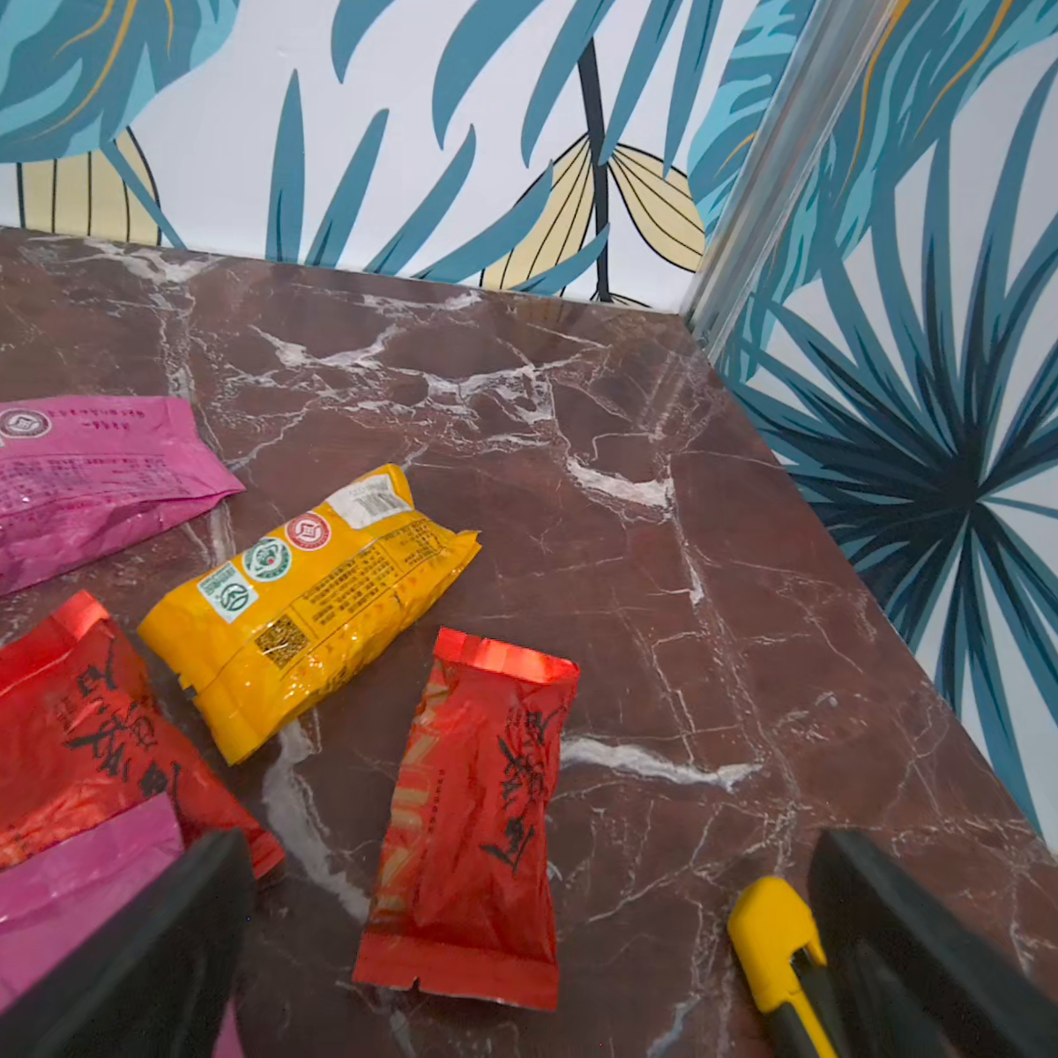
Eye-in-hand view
With respect to the yellow bag at (264, 633), the red tea bag at (458, 935) is positioned to the right in the frame.
The answer for where the yellow bag at (264, 633) is vertically in the image relative to the red tea bag at (458, 935) is up.
